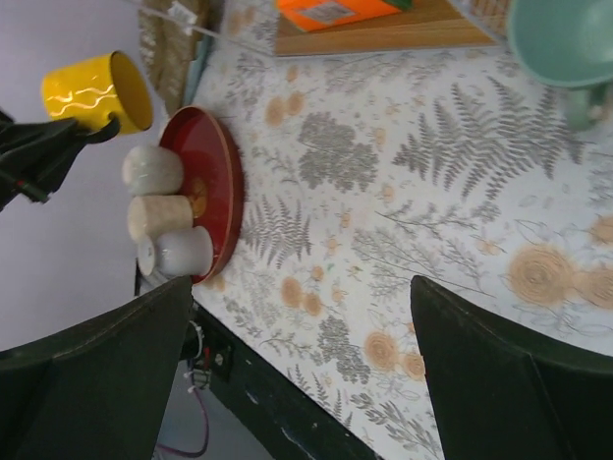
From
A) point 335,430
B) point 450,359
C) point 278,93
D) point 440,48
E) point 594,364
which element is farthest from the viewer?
point 278,93

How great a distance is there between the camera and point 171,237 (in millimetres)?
609

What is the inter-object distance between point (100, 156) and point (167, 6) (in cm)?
33.5

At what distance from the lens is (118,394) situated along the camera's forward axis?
0.295ft

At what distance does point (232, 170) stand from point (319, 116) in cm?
16.2

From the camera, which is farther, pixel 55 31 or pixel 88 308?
pixel 88 308

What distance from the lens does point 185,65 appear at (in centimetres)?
63.2

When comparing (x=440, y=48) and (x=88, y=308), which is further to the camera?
(x=88, y=308)

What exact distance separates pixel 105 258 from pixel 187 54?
47.5 cm

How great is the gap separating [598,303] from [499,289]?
65mm

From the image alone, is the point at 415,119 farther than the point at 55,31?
No

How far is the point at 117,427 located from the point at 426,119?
13.35 inches

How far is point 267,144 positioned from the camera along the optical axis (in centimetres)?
52.5

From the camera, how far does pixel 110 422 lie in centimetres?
8.6

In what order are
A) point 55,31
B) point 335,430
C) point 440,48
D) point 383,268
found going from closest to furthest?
1. point 440,48
2. point 383,268
3. point 335,430
4. point 55,31

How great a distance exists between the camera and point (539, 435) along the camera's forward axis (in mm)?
67

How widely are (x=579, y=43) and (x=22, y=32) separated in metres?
0.797

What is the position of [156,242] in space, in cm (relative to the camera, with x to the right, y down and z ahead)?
(-23.2, 1.9, 59.4)

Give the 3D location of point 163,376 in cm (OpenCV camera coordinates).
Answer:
(-4.4, 4.5, 11.8)

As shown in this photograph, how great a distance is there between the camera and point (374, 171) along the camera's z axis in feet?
1.302

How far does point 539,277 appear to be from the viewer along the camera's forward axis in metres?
0.288

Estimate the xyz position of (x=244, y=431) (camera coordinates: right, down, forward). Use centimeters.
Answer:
(-9.6, 30.8, 58.6)

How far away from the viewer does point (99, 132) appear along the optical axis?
1.296ft
